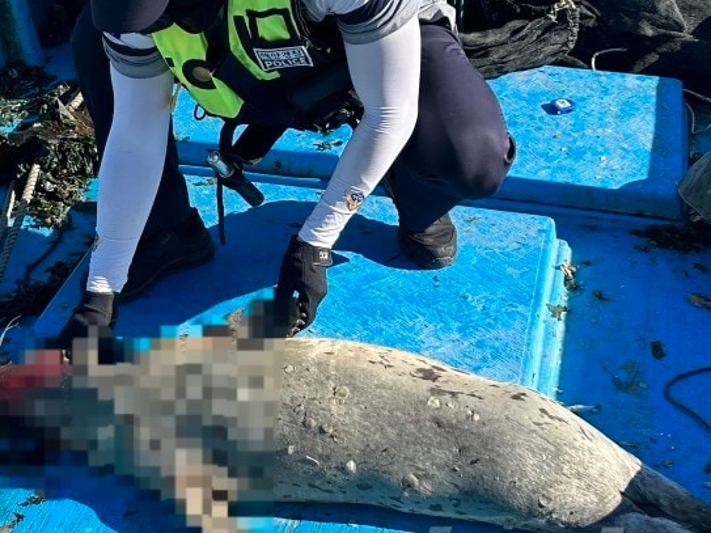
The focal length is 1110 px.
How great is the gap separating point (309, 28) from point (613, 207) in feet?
4.97

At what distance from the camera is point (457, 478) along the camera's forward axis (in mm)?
2924

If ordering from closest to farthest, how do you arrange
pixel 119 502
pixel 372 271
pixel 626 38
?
1. pixel 119 502
2. pixel 372 271
3. pixel 626 38

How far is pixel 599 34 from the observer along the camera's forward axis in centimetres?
472

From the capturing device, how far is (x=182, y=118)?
172 inches

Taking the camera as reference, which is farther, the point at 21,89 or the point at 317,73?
the point at 21,89

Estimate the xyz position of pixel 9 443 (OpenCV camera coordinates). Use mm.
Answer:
(-977, 501, 3100)

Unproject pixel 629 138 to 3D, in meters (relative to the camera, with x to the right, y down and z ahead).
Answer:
(1.01, -0.48, 4.22)

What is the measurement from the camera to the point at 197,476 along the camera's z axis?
2.95m

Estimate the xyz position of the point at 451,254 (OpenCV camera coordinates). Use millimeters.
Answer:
(308, -40, 3668)

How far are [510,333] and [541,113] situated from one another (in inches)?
49.2

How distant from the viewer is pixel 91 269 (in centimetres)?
328

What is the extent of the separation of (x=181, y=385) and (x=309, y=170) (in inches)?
52.7

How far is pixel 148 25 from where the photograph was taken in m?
2.60

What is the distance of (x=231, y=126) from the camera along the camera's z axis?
3.49m

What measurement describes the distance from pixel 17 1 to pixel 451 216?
2292mm

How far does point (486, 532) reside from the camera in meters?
3.01

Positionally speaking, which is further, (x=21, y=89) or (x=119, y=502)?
(x=21, y=89)

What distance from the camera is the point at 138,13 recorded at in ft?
8.38

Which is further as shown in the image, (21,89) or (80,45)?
(21,89)

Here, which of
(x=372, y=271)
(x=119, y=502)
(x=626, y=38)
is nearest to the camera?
(x=119, y=502)

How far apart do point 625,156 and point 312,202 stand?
1150 millimetres

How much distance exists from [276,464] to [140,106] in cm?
109
